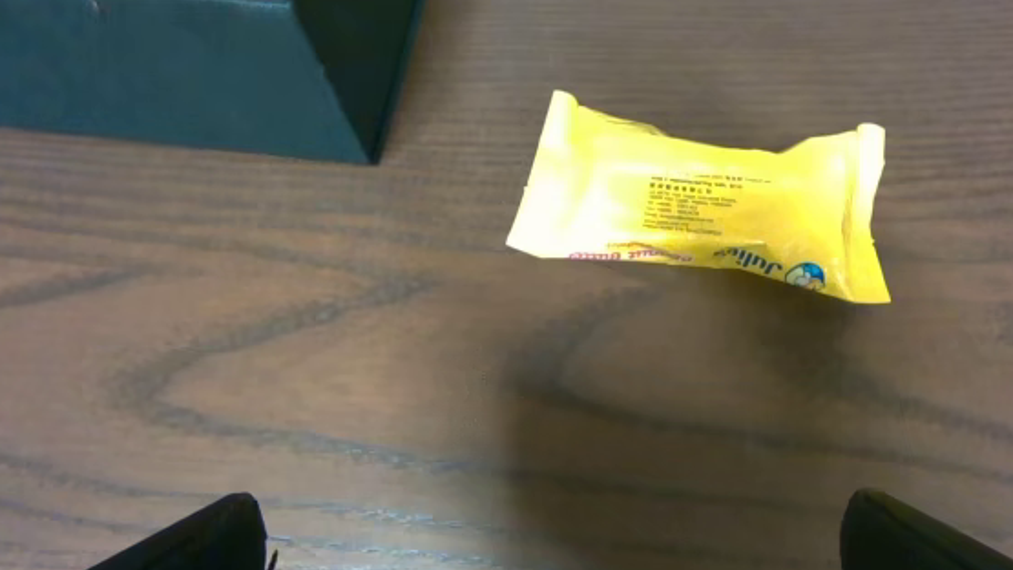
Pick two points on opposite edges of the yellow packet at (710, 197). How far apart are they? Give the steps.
True span ≈ 12.0 cm
Opposite edges: (529, 178), (872, 214)
Span in pixels = √((872 − 529)² + (214 − 178)²) = 345 px
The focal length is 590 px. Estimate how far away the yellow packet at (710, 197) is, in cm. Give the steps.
Depth = focal length × true span / span in pixels = 590 × 12.0 / 345 = 20.5 cm
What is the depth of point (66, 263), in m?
0.223
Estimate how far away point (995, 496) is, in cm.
18.9
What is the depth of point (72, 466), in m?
0.198
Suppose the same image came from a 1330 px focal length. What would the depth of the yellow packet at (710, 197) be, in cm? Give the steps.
Depth = focal length × true span / span in pixels = 1330 × 12.0 / 345 = 46.3 cm
